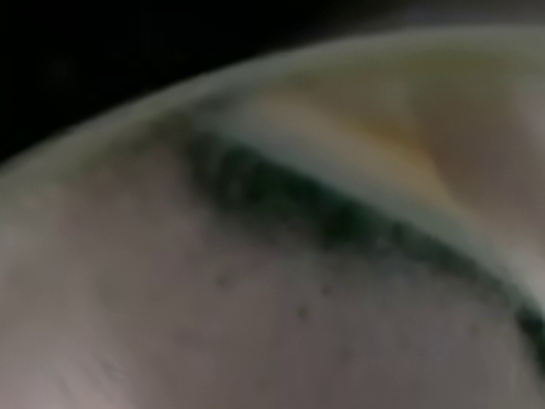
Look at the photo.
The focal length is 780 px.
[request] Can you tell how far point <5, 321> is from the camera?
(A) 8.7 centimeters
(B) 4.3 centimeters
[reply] A
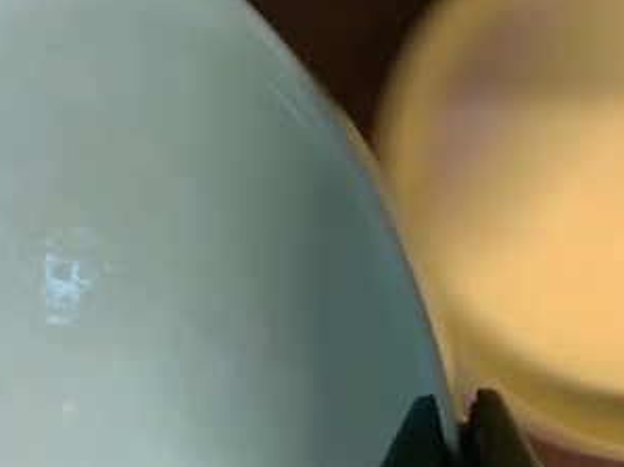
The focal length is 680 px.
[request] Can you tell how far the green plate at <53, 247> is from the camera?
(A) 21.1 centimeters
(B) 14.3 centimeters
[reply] B
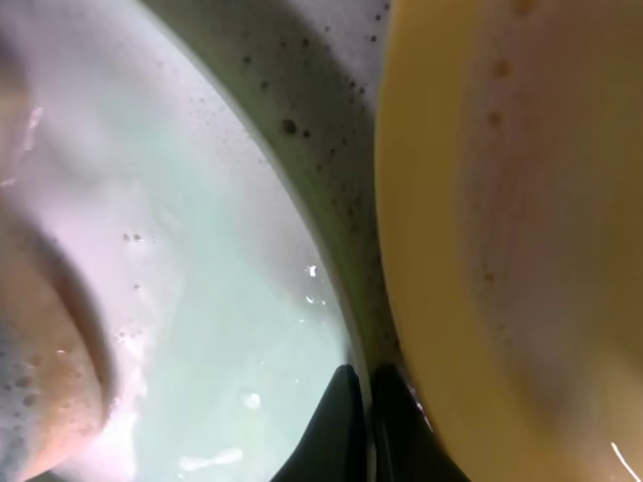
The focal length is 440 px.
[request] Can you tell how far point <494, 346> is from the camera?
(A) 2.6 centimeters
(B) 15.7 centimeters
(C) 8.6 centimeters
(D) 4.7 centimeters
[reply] C
